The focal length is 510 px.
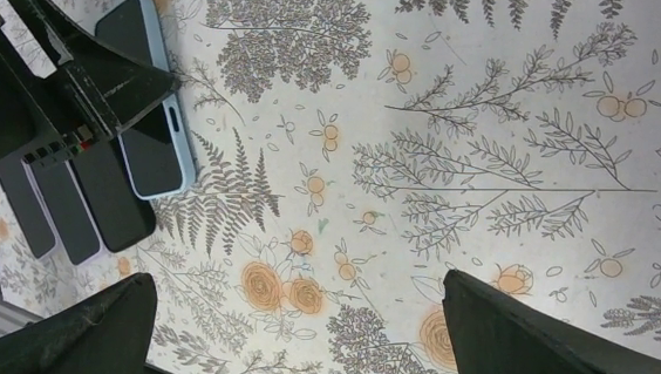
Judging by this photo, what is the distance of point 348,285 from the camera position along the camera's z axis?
0.33 metres

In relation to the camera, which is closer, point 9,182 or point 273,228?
point 273,228

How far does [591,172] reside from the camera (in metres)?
0.25

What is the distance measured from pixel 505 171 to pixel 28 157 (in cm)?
30.9

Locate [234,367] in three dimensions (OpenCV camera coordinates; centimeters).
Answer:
(-8.1, 15.2, 41.3)

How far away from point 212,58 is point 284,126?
0.08 meters

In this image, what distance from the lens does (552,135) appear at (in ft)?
0.83

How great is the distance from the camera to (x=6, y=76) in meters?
0.29

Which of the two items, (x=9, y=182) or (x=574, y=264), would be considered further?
(x=9, y=182)

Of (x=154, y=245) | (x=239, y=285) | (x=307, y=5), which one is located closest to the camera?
(x=307, y=5)

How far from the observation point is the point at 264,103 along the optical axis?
0.34 meters

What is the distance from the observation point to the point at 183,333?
44.3 centimetres

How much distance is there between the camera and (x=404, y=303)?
1.030 feet

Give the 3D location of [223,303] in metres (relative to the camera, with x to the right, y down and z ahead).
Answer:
(-0.088, 0.095, 0.406)

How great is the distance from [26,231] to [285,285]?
0.36m

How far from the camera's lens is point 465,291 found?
0.423 ft

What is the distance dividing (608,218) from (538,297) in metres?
0.05

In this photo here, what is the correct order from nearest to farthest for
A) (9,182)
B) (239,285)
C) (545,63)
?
(545,63) < (239,285) < (9,182)

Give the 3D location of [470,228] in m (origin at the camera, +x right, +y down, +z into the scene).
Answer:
(0.077, 0.023, 0.283)

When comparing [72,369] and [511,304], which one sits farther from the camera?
[511,304]

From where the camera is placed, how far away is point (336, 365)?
1.160ft

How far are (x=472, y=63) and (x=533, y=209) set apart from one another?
3.16 inches

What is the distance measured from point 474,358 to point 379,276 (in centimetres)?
19.8
